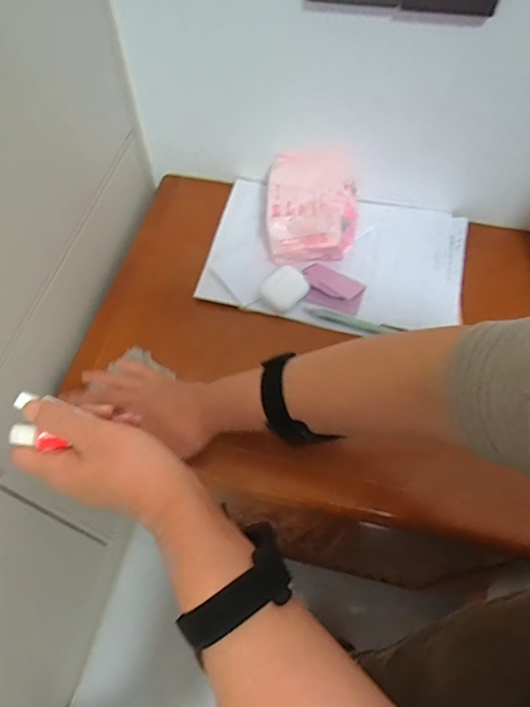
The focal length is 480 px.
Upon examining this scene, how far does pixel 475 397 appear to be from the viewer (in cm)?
27.9

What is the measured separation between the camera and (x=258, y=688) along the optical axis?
252 mm

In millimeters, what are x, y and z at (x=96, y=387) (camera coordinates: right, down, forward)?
(-178, 36, 500)

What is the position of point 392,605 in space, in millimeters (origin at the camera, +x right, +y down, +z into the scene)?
(236, 469, 896)

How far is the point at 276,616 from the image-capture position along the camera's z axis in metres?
0.278

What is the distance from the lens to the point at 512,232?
63.2cm

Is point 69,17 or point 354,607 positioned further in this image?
point 354,607

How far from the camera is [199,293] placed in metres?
0.572

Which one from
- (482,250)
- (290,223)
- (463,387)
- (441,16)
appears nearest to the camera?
(463,387)

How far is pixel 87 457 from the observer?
0.992ft

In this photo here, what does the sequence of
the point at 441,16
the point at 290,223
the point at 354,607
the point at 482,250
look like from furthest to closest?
the point at 354,607 → the point at 482,250 → the point at 290,223 → the point at 441,16

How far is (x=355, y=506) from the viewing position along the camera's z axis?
1.580 feet

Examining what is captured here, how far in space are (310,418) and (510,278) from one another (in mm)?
404

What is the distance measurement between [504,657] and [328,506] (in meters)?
0.192

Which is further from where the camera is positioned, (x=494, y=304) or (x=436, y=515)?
(x=494, y=304)

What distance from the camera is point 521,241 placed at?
62.7 cm

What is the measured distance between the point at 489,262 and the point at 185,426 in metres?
0.460

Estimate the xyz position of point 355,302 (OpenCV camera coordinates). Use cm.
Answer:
(10.6, -6.0, 57.0)

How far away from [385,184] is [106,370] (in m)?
0.552

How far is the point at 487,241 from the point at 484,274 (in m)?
0.044

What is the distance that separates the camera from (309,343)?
56.1 cm

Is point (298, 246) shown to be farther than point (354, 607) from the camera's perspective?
No

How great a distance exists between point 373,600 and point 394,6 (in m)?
0.907
